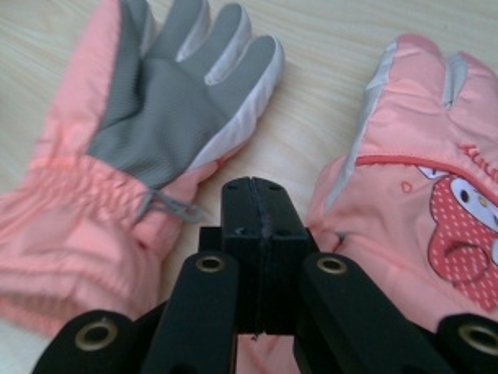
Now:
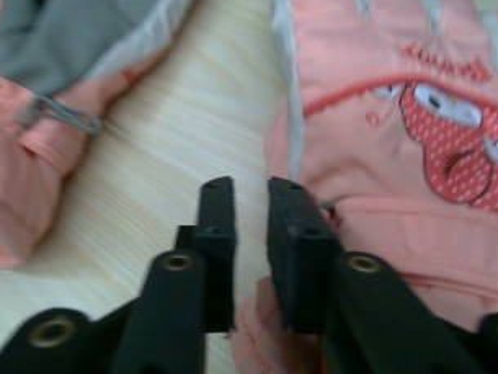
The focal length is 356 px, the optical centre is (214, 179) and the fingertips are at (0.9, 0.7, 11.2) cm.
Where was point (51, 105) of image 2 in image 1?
[162, 199]
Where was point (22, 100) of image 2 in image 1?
[137, 194]
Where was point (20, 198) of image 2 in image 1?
[141, 294]
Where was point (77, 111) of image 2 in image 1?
[182, 203]
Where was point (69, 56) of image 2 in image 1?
[175, 149]
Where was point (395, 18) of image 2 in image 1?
[471, 120]
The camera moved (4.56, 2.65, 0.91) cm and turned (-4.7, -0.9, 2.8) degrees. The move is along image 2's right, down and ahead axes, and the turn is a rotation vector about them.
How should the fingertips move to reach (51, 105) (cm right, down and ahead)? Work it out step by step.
In image 1: (162, 199)
Lens distortion: small
Corrected for the turn = (162, 199) rotated by (4.7, 0.9, -2.8) degrees = (168, 172)
Disparity in x = 168 - 51 = 117 px
Pixels from centre = 168 - 214 = -46 px
Depth = (focal length * move right - pixels from centre * move ahead) / disparity = (356 * 4.56 - (-46) * 0.91) / 117 = (1623.36 - (-41.86)) / 117 = 1665.22 / 117 = 14.2 cm
Right of the camera = (x - centre x) * depth / focal length = (51 - 214) * 14.2 / 356 = -6.5 cm
Down from the camera = (y - centre y) * depth / focal length = (105 - 179) * 14.2 / 356 = -3.0 cm
From the fingertips = (right, down, depth) - fingertips = (-6.5, -3.0, 14.2) - (0.9, 0.7, 11.2) = (-7.4, -3.7, 3.0) cm
If I closed now, would that point be between the fingertips? no
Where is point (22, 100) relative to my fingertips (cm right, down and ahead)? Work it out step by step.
In image 1: (137, 194)
Lens distortion: small
Corrected for the turn = (137, 194) rotated by (4.7, 0.9, -2.8) degrees = (143, 168)
Disparity in x = 143 - 22 = 121 px
Pixels from centre = 143 - 214 = -71 px
Depth = (focal length * move right - pixels from centre * move ahead) / disparity = (356 * 4.56 - (-71) * 0.91) / 121 = (1623.36 - (-64.61)) / 121 = 1687.97 / 121 = 14.0 cm
Right of the camera = (x - centre x) * depth / focal length = (22 - 214) * 14.0 / 356 = -7.6 cm
Down from the camera = (y - centre y) * depth / focal length = (100 - 179) * 14.0 / 356 = -3.1 cm
From the fingertips = (right, down, depth) - fingertips = (-7.6, -3.1, 14.0) - (0.9, 0.7, 11.2) = (-8.5, -3.8, 2.8) cm
If I closed now, would that point be between the fingertips? no
